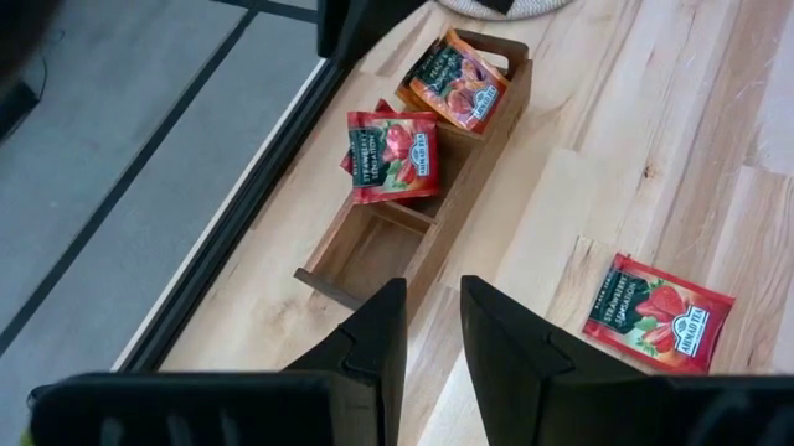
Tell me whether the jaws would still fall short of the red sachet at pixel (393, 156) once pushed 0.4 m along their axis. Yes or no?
No

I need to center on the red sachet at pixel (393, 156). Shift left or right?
Compared with the jaws, the red sachet at pixel (393, 156) is off to the left.

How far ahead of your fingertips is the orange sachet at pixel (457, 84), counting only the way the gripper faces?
Along the tool axis, the orange sachet at pixel (457, 84) sits beyond the tool tip by 0.239 m.

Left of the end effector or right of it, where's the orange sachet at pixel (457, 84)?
To center on the orange sachet at pixel (457, 84), the arm must translate right.

